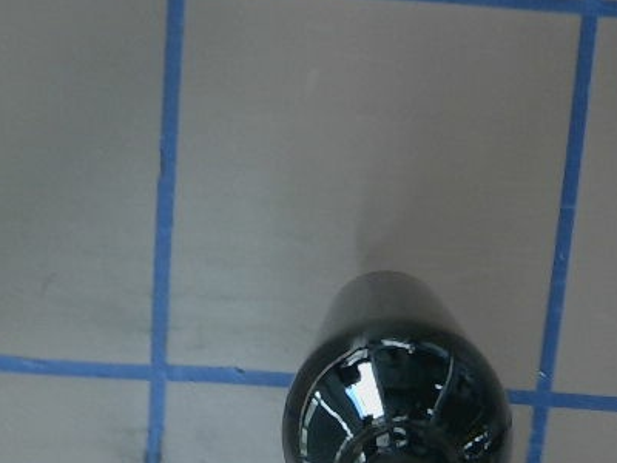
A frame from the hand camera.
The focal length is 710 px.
**Question:** Please report the distance between the lens and point (415, 227). A rough figure will do. Tell me briefly.
**Answer:** The scene depth at point (415, 227) is 431 millimeters.

**Question:** How far from the camera would you say point (73, 51) is? A rough figure will do. Tell me briefly.
**Answer:** The distance between the lens and point (73, 51) is 430 millimeters.

**Question:** distance point (415, 227) and point (145, 395)
A rough figure will do. Tell me briefly.
**Answer:** Between point (415, 227) and point (145, 395), the distance is 198 millimeters.

**Question:** What is the distance between the camera and point (173, 269)? A rough figure will do. Tell me briefly.
**Answer:** Along the camera's viewing axis, point (173, 269) is 441 millimeters out.

**Question:** Quick sanity check: point (145, 395) more than 700 millimeters out from the camera? Reply YES or NO.
**Answer:** NO.

